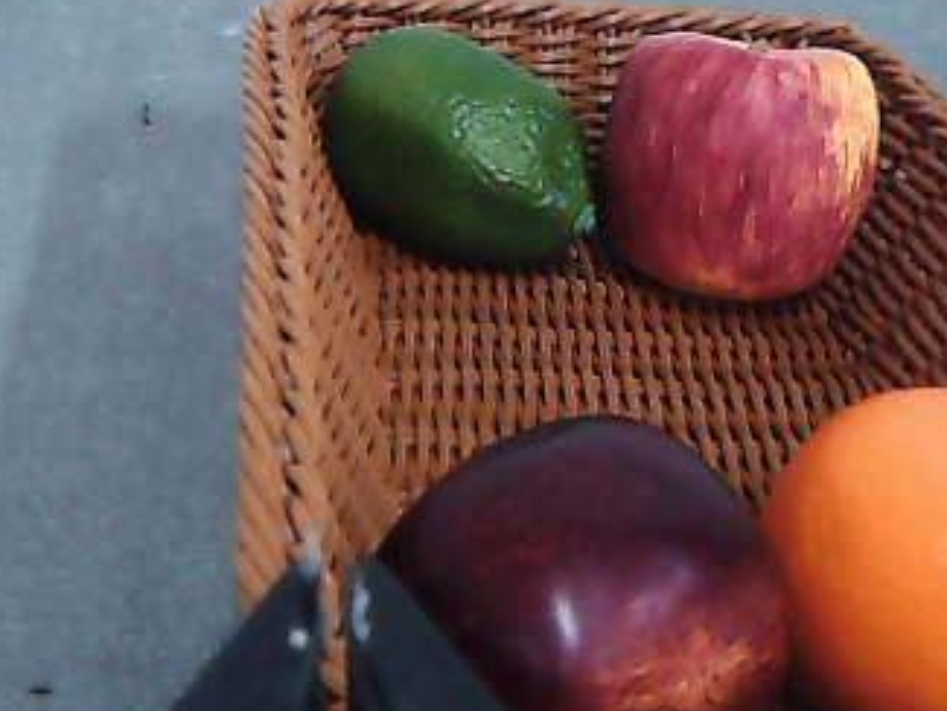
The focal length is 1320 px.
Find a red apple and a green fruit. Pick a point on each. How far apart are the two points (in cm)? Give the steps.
Red apple: at (738, 155), depth ≈ 33.0 cm
Green fruit: at (456, 147), depth ≈ 34.6 cm
Offset in the image plane ≈ 6.9 cm
Depth offset = 34.6 - 33.0 = 1.6 cm
Straight-line distance = √(offset in the image plane² + depth offset²) = √(6.9² + 1.6²) = 7.1 cm
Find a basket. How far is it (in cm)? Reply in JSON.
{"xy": [388, 359], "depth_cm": 33.3}
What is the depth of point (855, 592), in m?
0.22
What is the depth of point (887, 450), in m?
0.23
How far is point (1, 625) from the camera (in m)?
0.27
